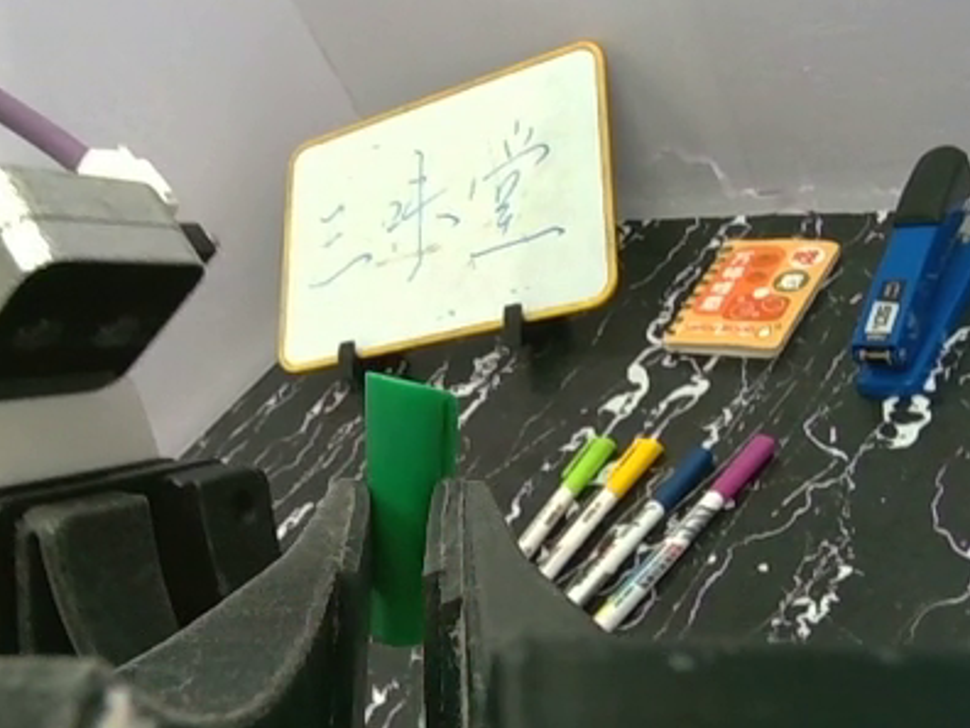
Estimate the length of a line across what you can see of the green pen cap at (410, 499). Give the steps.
Physical size: about 3.9 cm
Opposite edges: (410, 381), (410, 645)
Apparent size = 645 - 381 = 264 px
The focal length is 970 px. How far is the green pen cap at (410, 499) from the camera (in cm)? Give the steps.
Distance from the camera = focal length * physical size / apparent size = 970 * 3.9 / 264 = 14.3 cm
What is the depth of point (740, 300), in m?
0.60
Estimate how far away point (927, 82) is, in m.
0.57
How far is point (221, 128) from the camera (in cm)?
85.4
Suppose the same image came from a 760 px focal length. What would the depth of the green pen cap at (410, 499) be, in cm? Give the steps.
Distance from the camera = focal length * physical size / apparent size = 760 * 3.9 / 264 = 11.2 cm
